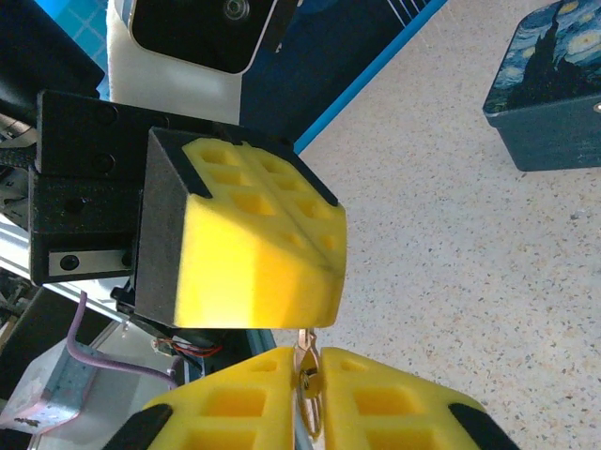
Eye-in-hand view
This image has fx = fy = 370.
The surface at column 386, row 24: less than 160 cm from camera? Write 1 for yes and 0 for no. 1
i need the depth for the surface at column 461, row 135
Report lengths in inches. 16.3 in
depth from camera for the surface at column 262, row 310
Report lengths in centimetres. 8.5 cm
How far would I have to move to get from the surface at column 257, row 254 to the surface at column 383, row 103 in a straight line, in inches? 21.7 in
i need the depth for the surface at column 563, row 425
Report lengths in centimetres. 21.2 cm
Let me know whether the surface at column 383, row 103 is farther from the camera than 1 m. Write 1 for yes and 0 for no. 0
